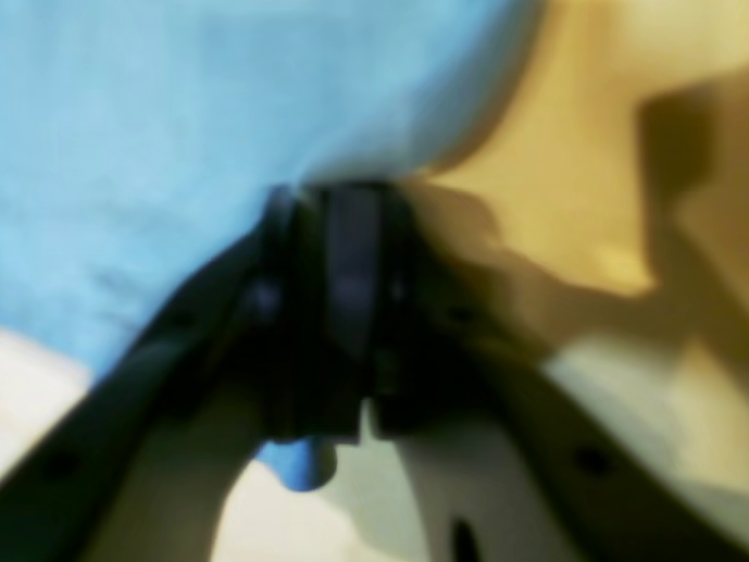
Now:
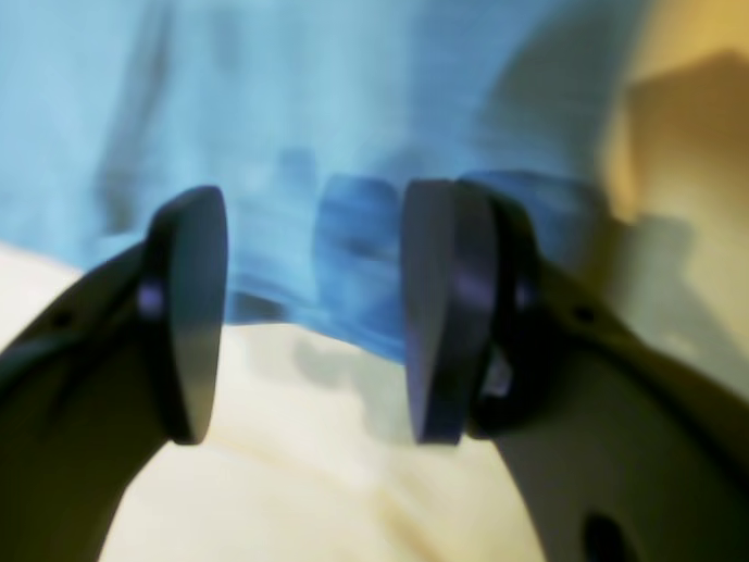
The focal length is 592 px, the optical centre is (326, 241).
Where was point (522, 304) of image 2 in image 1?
on the gripper
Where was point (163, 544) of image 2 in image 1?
out of view
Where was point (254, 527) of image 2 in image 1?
out of view
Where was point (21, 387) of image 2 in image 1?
on the gripper
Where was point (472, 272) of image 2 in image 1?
on the gripper
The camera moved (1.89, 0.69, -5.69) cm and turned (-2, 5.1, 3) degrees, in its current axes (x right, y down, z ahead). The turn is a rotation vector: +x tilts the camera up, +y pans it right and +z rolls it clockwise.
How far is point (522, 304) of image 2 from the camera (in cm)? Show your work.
Same point in image 1: it moves with the camera, so can't triangulate
Depth ≈ 8.2 cm
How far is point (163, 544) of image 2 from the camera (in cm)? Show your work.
Same point in image 1: out of view, so can't triangulate
Depth ≈ 22.9 cm
